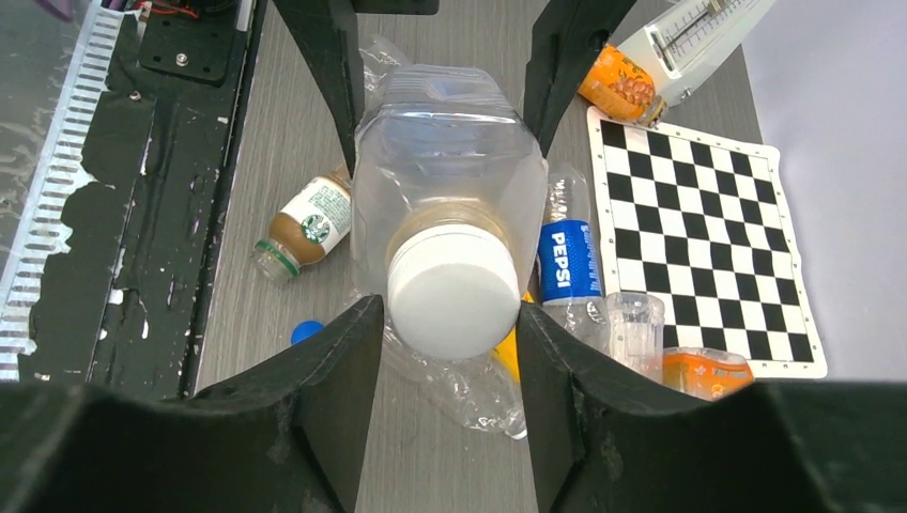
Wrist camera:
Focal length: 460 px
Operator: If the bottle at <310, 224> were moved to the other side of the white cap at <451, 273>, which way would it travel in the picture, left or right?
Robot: right
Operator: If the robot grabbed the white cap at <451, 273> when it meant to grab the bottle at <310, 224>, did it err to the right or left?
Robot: right
